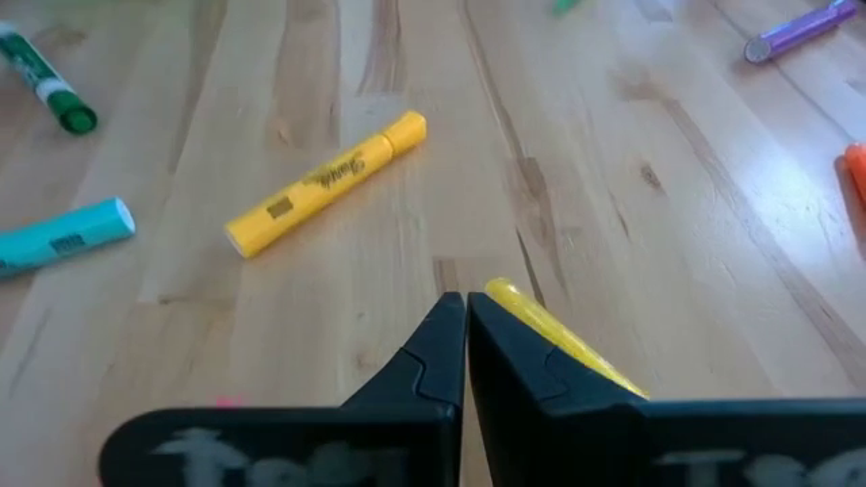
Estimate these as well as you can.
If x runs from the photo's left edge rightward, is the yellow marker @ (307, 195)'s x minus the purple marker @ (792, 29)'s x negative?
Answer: yes
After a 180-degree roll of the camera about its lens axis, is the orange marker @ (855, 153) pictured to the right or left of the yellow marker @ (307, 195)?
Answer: left
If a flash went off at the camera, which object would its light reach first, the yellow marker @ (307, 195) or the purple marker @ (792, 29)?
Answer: the yellow marker
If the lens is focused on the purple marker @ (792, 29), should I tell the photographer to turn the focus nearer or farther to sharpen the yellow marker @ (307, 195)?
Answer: nearer
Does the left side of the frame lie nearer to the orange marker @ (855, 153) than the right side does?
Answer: no
